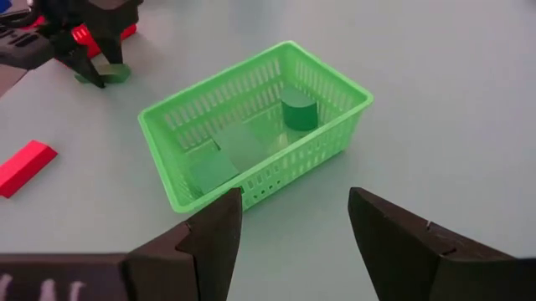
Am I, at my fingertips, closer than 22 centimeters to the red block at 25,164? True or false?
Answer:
False
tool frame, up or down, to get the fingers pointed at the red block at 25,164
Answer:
Down
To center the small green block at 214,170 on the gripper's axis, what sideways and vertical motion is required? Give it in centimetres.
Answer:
5.0 centimeters left, 2.7 centimeters down
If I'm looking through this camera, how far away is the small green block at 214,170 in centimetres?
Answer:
Around 19.8 centimeters
